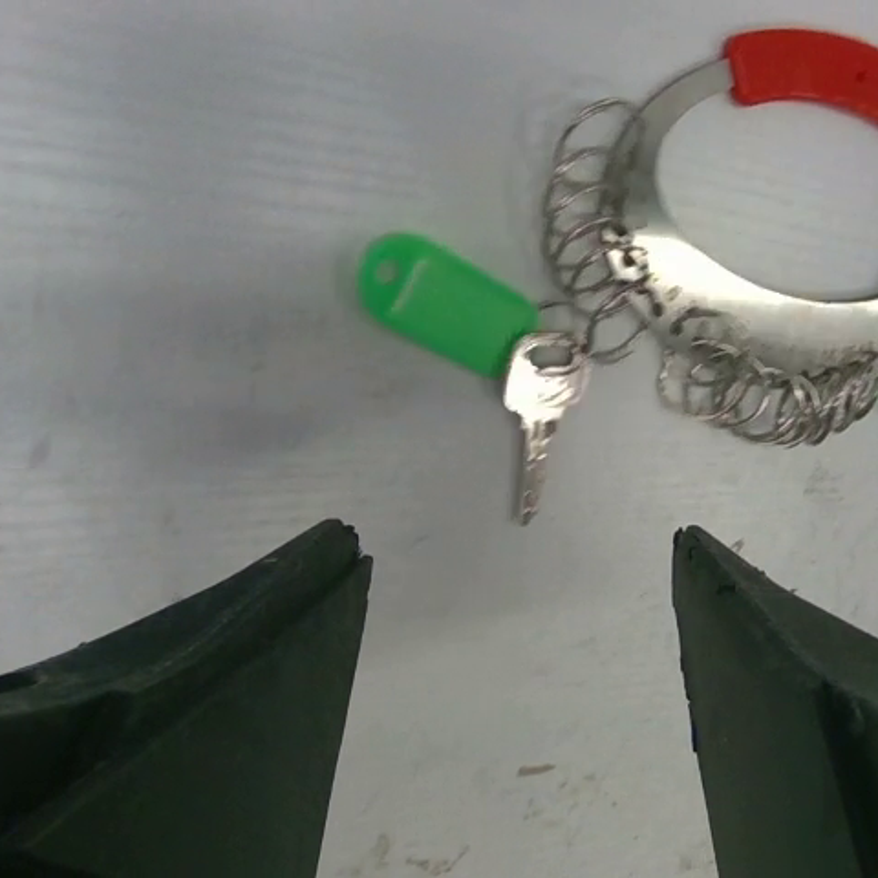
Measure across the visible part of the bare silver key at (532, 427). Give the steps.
True size ≈ 4.2 cm
Edges: (517, 485), (558, 333)
Size in the image = √((558 − 517)² + (485 − 333)²) = 157 px
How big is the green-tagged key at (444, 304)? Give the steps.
True size ≈ 4.1 cm
Edges: (364, 256), (513, 345)
Size in the image = √((513 − 364)² + (345 − 256)²) = 174 px
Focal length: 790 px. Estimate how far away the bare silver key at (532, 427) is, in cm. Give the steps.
Distance = focal length × true size ÷ size in the image = 790 × 4.2 ÷ 157 = 21.1 cm
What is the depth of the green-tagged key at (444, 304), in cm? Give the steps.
Distance = focal length × true size ÷ size in the image = 790 × 4.1 ÷ 174 = 18.6 cm
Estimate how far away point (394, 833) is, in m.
0.24
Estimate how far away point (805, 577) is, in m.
0.27
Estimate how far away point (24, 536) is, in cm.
17.0
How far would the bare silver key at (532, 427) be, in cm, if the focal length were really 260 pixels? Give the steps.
Distance = focal length × true size ÷ size in the image = 260 × 4.2 ÷ 157 = 7.0 cm
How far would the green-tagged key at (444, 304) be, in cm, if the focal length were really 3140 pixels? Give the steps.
Distance = focal length × true size ÷ size in the image = 3140 × 4.1 ÷ 174 = 74.0 cm
